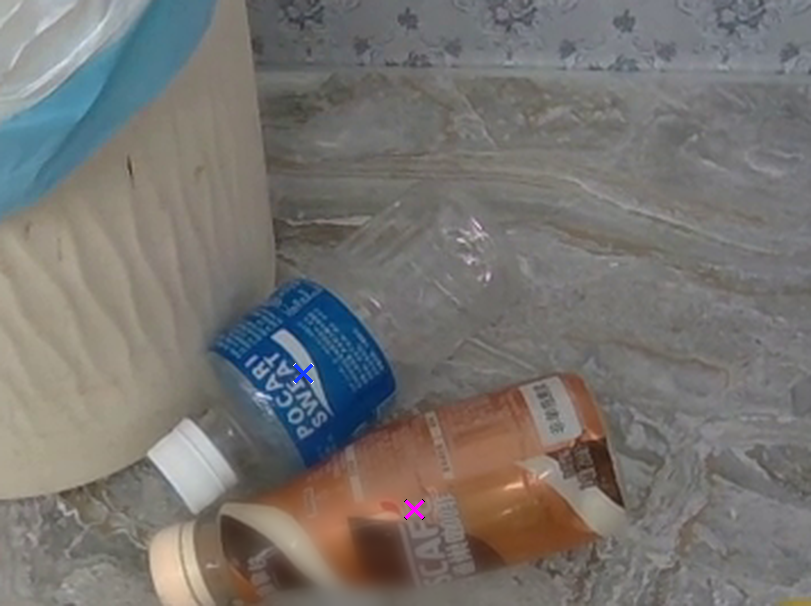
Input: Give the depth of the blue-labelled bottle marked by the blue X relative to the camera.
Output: 31.6 cm
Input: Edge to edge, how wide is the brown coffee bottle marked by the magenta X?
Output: 5.3 cm
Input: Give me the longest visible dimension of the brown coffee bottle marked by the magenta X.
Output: 16.1 cm
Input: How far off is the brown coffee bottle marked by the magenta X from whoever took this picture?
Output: 29.0 cm
